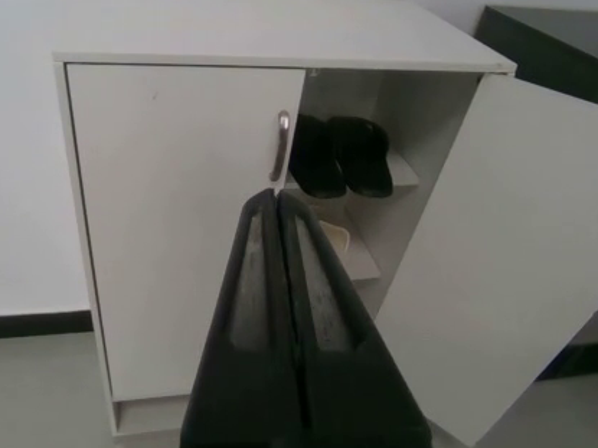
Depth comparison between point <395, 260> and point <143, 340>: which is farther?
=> Point <395, 260>.
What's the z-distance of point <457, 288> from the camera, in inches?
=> About 32.8 inches.
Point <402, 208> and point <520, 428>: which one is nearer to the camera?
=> Point <402, 208>.
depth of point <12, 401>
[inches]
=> About 39.0 inches.
